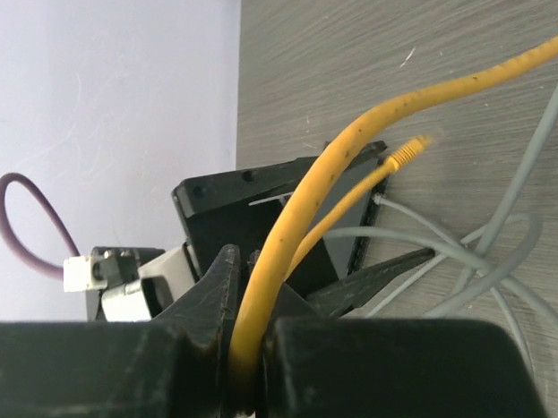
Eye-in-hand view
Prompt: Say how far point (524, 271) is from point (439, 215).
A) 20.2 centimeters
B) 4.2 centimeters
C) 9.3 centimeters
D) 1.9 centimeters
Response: C)

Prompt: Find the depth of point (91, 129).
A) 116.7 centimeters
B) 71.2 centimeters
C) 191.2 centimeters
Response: B)

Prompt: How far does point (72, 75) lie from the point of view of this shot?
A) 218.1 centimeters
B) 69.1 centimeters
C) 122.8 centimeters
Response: B)

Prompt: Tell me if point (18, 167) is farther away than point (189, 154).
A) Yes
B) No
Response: B)

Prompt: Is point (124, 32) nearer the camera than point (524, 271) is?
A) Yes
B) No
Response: B)

